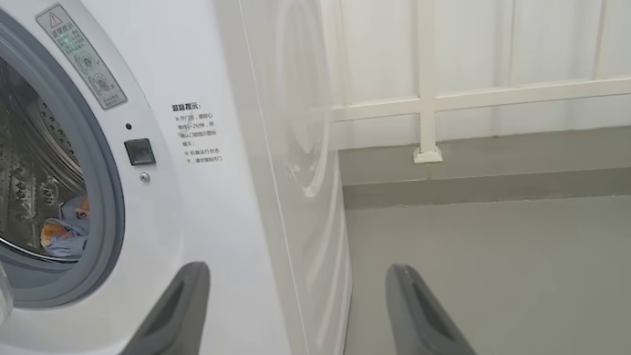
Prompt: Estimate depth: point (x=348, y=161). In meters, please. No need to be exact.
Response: 1.33 m

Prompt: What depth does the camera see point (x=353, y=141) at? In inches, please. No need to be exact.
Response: 54 in

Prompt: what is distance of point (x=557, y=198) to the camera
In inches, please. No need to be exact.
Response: 44 in

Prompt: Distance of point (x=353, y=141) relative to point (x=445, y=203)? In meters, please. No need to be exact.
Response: 0.35 m

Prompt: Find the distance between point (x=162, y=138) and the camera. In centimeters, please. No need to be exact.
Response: 36 cm

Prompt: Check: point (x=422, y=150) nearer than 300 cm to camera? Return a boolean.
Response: True

